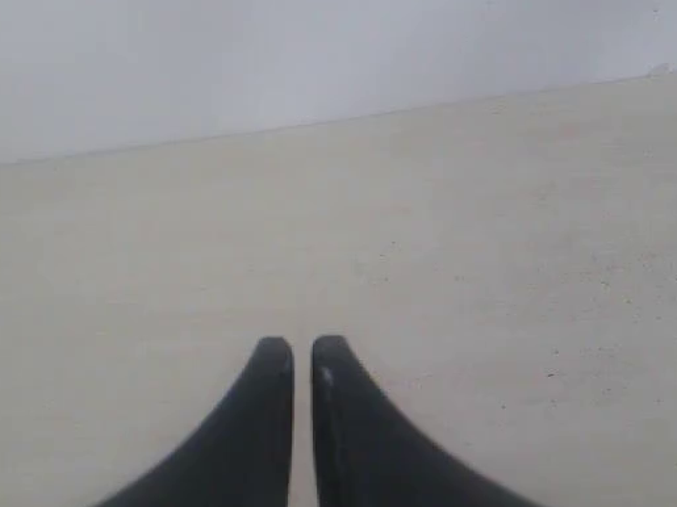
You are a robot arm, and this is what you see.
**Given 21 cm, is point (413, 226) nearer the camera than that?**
No

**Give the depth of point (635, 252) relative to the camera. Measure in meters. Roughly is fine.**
0.45

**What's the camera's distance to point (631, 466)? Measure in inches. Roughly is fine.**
13

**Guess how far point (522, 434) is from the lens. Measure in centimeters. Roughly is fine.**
33

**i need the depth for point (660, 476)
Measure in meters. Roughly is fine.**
0.31

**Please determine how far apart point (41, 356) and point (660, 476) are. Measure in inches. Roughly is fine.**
14

